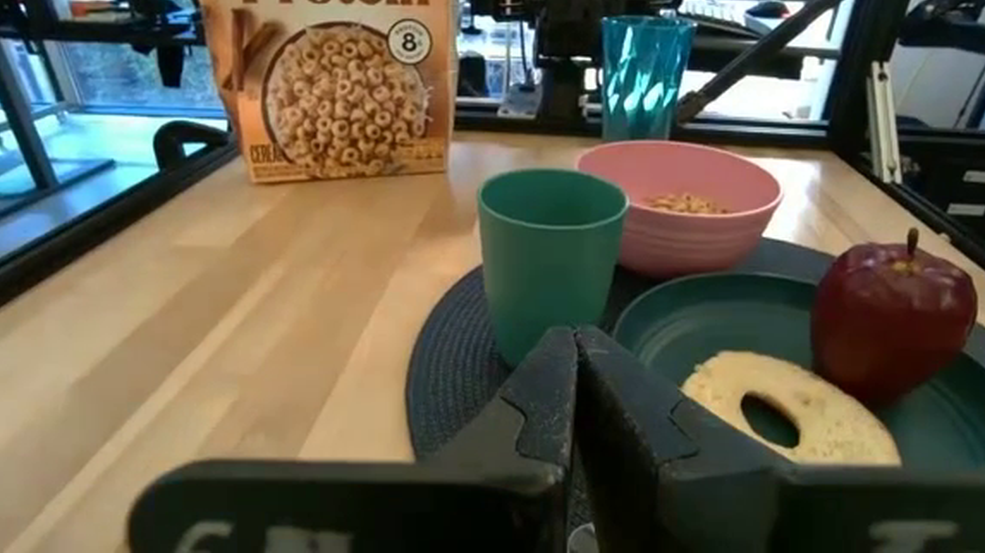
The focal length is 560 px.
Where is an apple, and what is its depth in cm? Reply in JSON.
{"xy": [896, 301], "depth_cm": 26.0}
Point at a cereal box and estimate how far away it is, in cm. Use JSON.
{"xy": [327, 4], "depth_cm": 50.3}
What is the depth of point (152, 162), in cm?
283.9
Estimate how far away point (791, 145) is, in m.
0.707
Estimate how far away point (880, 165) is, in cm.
62.3
